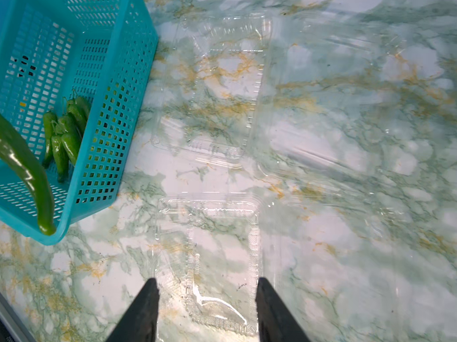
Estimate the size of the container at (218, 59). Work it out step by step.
Real span ≈ 20.4 cm
Edge pixels: (195, 159), (227, 16)
Span in the image = √((227 − 195)² + (159 − 16)²) = 147 px
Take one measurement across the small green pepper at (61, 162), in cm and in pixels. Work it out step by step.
Real span ≈ 8.3 cm
Edge pixels: (56, 134), (65, 180)
Span in the image = √((65 − 56)² + (180 − 134)²) = 47 px
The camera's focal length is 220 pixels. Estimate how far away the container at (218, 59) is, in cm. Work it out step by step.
Distance from the camera = focal length × real span ÷ span in the image = 220 × 20.4 ÷ 147 = 30.5 cm
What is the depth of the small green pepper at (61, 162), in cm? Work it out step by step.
Distance from the camera = focal length × real span ÷ span in the image = 220 × 8.3 ÷ 47 = 38.9 cm
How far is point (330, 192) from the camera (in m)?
0.252
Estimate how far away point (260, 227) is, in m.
0.272
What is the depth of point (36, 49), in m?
0.414
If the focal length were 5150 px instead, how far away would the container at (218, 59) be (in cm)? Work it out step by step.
Distance from the camera = focal length × real span ÷ span in the image = 5150 × 20.4 ÷ 147 = 714.7 cm
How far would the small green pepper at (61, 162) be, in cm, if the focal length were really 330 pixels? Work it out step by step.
Distance from the camera = focal length × real span ÷ span in the image = 330 × 8.3 ÷ 47 = 58.3 cm
